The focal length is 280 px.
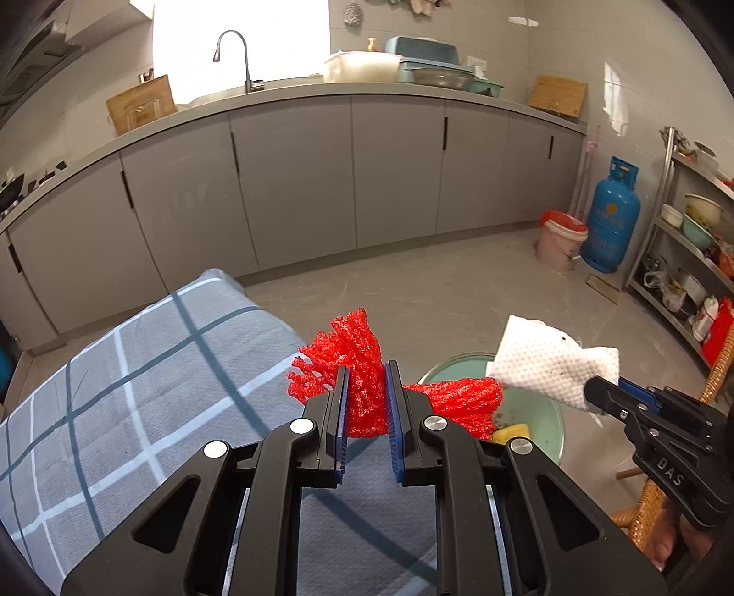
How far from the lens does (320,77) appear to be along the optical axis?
3.720ft

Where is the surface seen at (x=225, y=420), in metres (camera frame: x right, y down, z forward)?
(-0.118, 0.102, 0.205)

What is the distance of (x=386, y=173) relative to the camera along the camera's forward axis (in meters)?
1.049

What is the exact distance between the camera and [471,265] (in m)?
1.258

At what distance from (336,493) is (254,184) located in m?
0.986

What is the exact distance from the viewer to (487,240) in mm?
1446

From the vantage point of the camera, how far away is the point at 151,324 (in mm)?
291

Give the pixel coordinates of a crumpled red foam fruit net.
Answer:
(362, 366)

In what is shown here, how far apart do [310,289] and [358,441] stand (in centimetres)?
98.8

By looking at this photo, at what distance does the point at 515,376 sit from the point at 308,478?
144 mm

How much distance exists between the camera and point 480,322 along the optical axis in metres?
0.988

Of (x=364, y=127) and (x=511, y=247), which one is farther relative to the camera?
(x=511, y=247)

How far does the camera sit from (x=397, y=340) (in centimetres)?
94.0

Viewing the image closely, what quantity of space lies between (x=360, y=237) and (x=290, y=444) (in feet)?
3.852

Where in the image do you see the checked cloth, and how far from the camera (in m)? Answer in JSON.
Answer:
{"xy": [137, 389], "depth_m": 0.218}

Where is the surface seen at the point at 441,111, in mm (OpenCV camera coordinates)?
(315, -773, 936)

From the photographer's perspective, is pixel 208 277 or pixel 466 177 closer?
pixel 208 277

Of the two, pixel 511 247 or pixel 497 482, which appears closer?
pixel 497 482

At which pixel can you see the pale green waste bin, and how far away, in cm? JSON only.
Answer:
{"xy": [547, 426], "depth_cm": 31.0}

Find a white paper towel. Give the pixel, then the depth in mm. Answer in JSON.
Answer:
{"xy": [545, 361], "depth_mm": 152}

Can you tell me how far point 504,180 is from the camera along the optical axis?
49.55 inches
